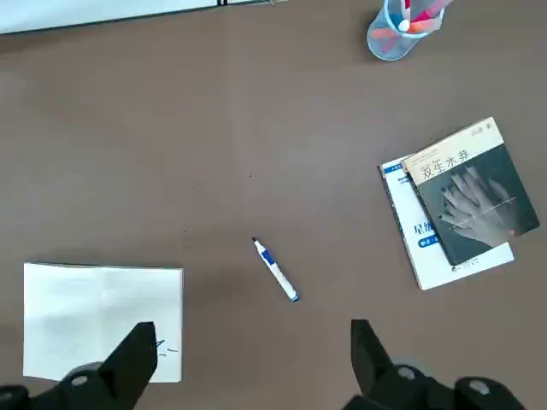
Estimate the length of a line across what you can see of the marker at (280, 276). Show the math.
Actual size ≈ 13.8 cm
Opposite edges: (253, 238), (297, 301)
Size in pixels = sqrt((297 - 253)^2 + (301 - 238)^2) = 77 px
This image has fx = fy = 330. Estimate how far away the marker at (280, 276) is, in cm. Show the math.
Distance = focal length * actual size / size in pixels = 330 * 13.8 / 77 = 59.1 cm
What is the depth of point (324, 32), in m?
0.586
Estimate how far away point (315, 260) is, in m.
0.601
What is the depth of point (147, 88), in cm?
59.1
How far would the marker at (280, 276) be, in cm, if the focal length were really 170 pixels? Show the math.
Distance = focal length * actual size / size in pixels = 170 * 13.8 / 77 = 30.5 cm
